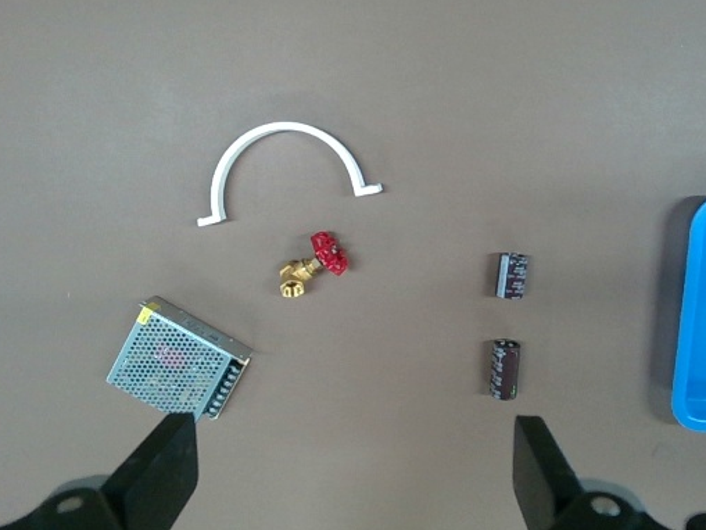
Does reaching the brown electrolytic capacitor @ [505, 350] mean moving the hand left or right?
right

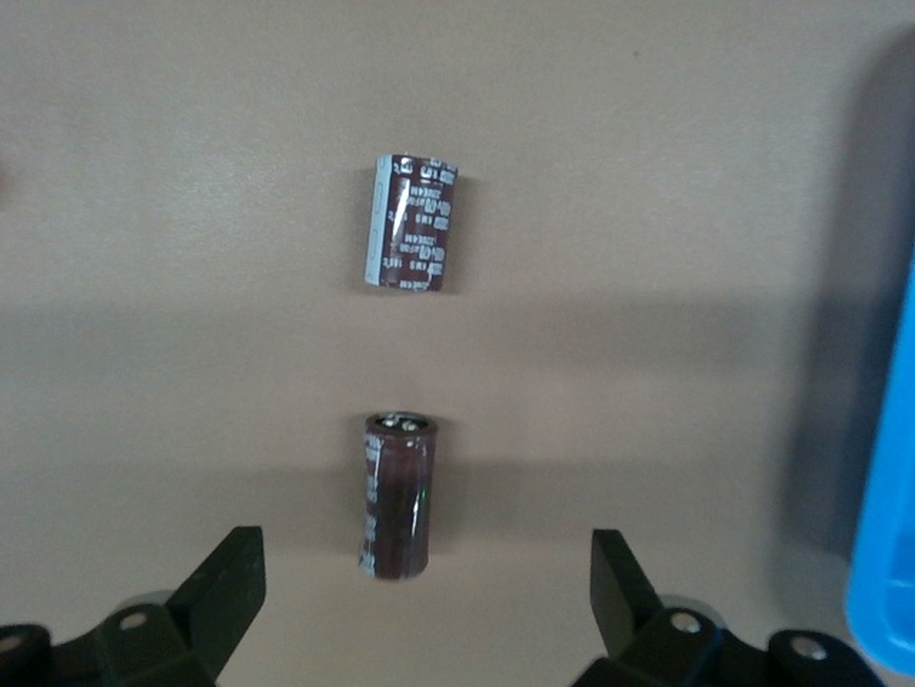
Does reaching the brown electrolytic capacitor @ [398, 437] mean moving the hand left or right?
left

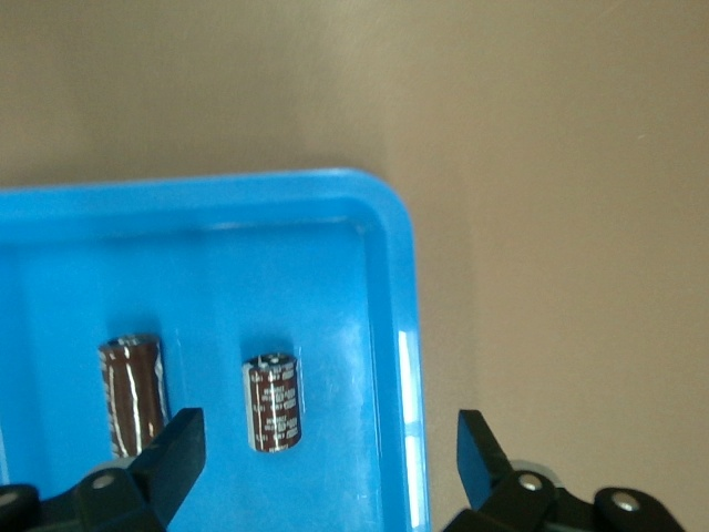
Does reaching the brown electrolytic capacitor @ [131, 365] mean moving the hand left or right?
left

